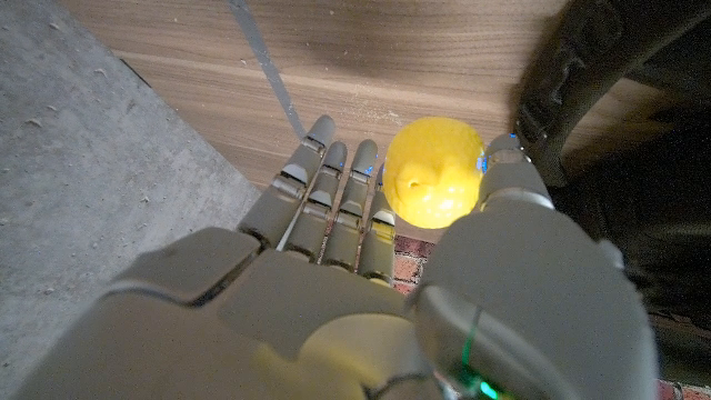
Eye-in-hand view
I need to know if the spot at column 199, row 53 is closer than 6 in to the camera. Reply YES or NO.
NO
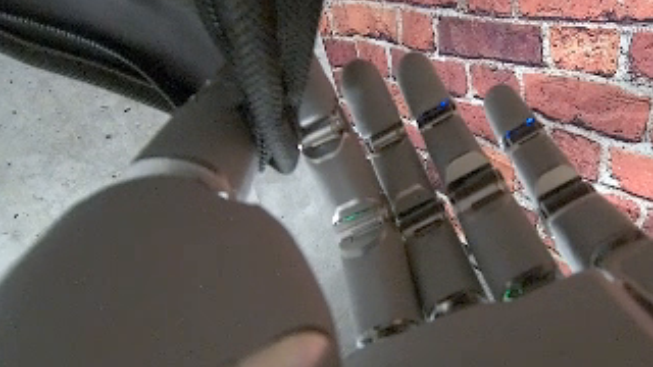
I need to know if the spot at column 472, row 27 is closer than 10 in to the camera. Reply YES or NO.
NO
